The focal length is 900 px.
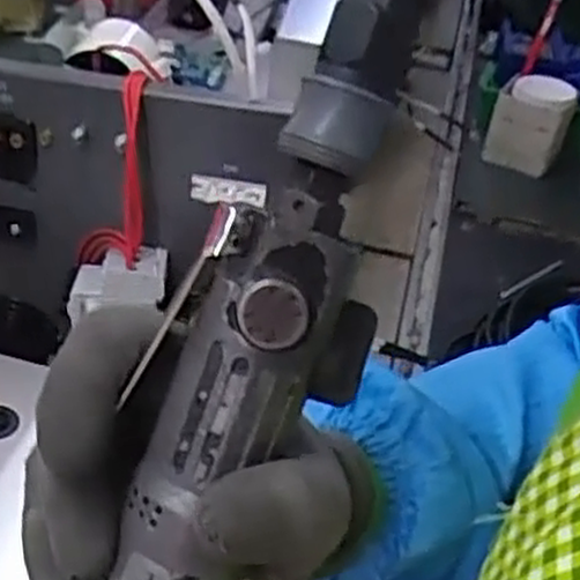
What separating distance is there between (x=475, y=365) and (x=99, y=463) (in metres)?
0.22

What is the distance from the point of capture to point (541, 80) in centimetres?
145.6

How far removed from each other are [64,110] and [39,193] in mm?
73

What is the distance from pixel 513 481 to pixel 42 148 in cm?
42.9

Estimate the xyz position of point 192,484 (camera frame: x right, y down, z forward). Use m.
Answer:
(-0.026, 0.052, 0.235)

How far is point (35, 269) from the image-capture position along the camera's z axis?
71.8 cm

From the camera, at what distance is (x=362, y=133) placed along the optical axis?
0.23m

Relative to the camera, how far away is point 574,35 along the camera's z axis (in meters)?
1.93

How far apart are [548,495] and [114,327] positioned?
0.495 feet

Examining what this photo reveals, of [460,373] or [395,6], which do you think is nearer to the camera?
[395,6]

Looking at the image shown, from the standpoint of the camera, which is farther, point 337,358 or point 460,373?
point 460,373

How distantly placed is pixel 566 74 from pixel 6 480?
4.049 ft

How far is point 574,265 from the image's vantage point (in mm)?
1242

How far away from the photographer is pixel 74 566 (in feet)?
0.78

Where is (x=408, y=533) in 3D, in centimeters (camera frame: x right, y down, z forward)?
(4.4, 9.1, 33.1)

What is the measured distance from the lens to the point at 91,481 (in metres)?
0.23

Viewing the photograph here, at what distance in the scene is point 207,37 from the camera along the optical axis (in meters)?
1.12

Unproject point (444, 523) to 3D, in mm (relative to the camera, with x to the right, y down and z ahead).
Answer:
(57, 86, 328)

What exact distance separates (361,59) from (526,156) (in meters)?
1.29

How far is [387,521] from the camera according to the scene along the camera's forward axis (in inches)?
12.91
